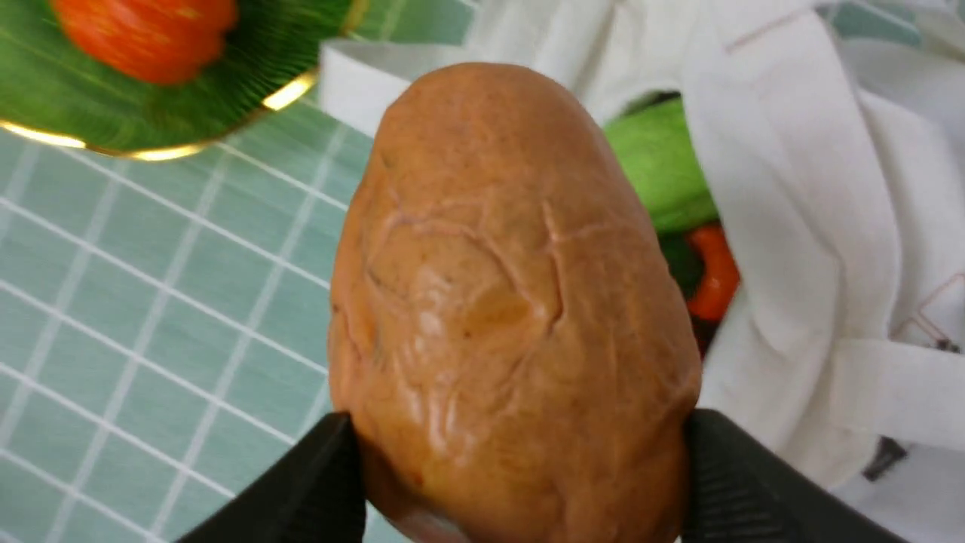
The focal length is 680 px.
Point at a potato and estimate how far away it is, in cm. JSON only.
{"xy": [513, 302], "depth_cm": 9.4}
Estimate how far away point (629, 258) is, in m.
0.10
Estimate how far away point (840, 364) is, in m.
0.20
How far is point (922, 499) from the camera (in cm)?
27.4
